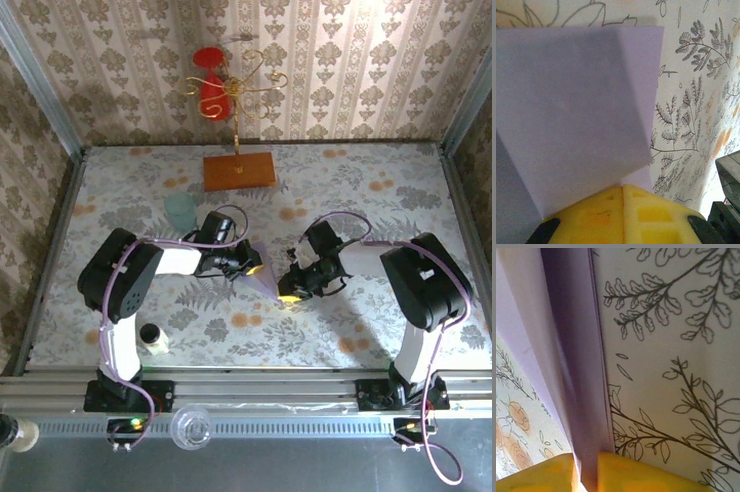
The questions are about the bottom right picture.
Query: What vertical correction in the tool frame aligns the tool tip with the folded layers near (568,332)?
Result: Up: 44mm.
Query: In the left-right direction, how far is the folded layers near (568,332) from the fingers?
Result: Left: 6mm.
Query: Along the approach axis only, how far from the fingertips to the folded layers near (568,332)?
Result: 8mm.
